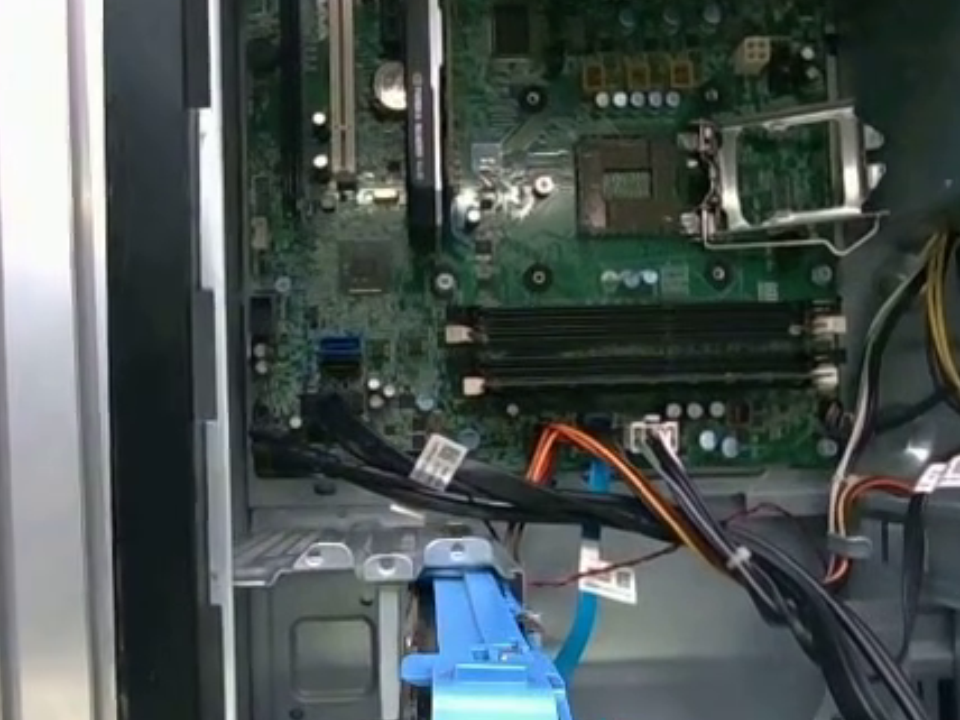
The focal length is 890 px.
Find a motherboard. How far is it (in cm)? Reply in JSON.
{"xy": [552, 142], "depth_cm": 37.1}
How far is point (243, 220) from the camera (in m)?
0.367
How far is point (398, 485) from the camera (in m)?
0.309
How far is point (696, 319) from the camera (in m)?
0.363
